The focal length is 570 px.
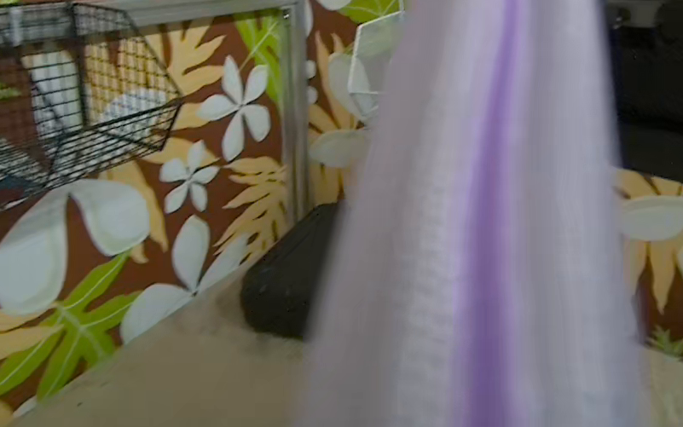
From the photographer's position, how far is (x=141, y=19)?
697 millimetres

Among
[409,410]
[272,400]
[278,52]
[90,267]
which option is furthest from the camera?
[278,52]

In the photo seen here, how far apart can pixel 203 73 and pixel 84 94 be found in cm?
19.0

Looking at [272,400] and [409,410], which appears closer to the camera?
[409,410]

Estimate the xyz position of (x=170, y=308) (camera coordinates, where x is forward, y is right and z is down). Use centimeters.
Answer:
(87.8, -22.7, 11.7)

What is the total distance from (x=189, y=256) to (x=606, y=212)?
855mm

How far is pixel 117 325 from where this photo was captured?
0.81 m

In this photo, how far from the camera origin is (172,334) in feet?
2.67

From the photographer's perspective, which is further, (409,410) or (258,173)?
(258,173)

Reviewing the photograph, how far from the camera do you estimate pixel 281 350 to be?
2.527ft

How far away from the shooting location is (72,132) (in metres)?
0.66

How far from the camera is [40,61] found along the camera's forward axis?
2.071 ft

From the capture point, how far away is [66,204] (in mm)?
710

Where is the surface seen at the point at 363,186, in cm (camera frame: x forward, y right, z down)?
(8.0, 0.4, -0.4)

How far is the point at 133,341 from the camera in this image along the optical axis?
805 mm

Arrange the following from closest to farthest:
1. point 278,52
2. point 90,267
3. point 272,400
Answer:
point 272,400 → point 90,267 → point 278,52

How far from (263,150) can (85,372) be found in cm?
37.7

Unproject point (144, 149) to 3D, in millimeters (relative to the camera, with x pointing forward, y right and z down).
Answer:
(637, -197, -67)

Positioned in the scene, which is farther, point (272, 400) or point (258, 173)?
point (258, 173)

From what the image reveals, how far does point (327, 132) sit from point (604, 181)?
0.93 meters

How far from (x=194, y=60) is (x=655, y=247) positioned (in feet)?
2.19

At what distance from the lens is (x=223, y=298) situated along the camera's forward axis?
2.886 ft

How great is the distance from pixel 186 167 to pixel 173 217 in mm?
66
